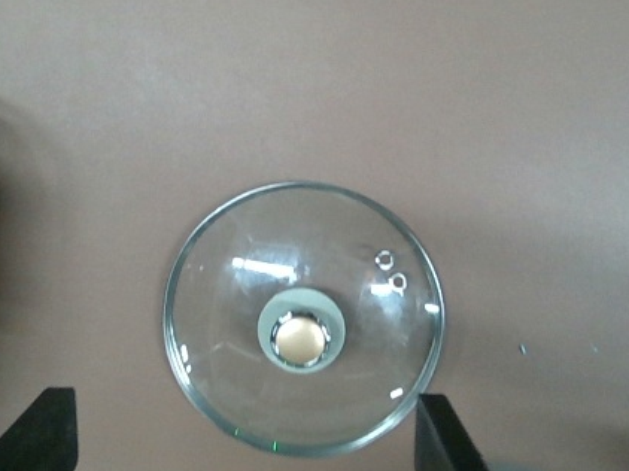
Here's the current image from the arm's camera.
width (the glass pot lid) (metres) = 0.24
